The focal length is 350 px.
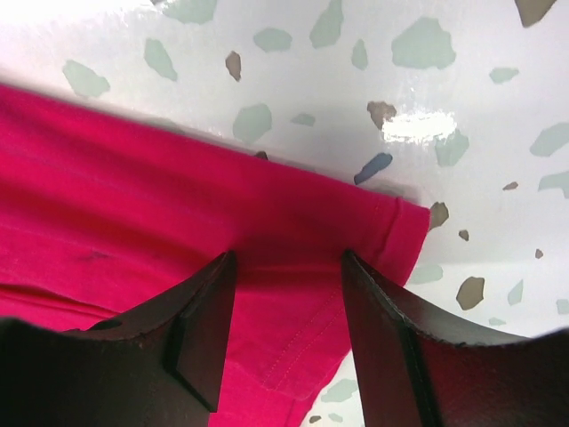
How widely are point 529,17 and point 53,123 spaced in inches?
6.27

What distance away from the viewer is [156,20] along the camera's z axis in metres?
0.107

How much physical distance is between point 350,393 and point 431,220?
0.123 m

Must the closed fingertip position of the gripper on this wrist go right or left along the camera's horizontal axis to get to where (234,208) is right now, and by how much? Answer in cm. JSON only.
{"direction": "left", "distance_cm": 2.1}

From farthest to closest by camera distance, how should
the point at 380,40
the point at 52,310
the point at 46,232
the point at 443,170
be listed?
the point at 52,310, the point at 46,232, the point at 443,170, the point at 380,40

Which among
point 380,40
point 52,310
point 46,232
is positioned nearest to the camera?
point 380,40

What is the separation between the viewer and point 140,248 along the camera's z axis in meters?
0.153

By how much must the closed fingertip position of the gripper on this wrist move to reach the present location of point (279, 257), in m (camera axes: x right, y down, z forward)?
(-0.004, -0.001, 0.003)

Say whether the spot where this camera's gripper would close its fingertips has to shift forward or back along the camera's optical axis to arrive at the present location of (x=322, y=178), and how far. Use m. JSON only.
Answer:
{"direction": "back", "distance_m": 0.018}

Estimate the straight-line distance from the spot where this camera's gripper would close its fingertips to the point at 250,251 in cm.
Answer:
1.7

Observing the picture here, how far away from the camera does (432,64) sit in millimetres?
110

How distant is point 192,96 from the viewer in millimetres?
118

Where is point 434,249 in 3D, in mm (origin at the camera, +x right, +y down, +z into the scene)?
(61, 13, 148)

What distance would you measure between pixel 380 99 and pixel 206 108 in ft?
0.193

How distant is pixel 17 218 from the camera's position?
14.6 cm

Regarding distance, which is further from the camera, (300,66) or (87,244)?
(87,244)

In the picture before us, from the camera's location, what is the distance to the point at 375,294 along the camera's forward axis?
0.316 feet

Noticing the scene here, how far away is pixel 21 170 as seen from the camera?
0.138 meters

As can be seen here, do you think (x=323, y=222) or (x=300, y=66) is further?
(x=323, y=222)

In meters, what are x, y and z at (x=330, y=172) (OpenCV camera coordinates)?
(0.014, -0.018, 0.131)

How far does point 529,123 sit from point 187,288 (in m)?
0.124

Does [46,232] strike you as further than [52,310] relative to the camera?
No

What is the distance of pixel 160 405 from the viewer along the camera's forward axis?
0.226 feet

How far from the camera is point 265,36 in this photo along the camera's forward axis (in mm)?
108

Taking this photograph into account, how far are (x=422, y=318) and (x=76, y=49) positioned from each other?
130mm

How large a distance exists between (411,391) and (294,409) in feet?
0.555

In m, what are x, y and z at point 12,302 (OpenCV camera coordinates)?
(-0.140, 0.042, 0.174)
